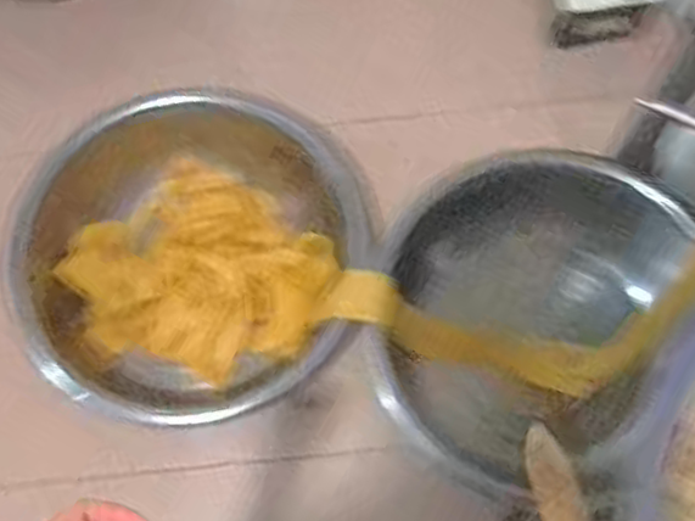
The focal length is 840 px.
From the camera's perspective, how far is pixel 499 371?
1340 millimetres

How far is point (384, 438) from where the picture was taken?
1.34 metres

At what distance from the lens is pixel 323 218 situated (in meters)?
1.41

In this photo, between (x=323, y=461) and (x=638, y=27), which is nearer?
(x=323, y=461)

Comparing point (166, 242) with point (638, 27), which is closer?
point (166, 242)

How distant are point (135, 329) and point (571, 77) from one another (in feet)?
3.09

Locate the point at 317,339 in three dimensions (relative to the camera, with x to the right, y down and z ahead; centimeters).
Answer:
(-4.6, 11.9, 126.2)

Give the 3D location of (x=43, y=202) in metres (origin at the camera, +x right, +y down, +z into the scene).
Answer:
(-0.508, -0.097, 1.380)

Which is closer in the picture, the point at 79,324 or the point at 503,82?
the point at 79,324

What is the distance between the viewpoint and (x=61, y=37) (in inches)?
71.29

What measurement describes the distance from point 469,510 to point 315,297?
417mm

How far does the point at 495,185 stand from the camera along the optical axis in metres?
1.29

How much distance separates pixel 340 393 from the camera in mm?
1328

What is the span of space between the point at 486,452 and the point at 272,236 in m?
0.49

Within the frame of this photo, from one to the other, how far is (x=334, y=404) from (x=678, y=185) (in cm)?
62.8

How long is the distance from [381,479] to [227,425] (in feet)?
0.93

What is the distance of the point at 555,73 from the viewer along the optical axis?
164.0 centimetres

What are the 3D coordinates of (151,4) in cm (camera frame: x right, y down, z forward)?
(-41.8, -54.6, 178.5)

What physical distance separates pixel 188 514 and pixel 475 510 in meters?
0.46

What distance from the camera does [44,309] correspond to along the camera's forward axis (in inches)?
54.07

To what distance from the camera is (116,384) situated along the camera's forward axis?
1363 mm
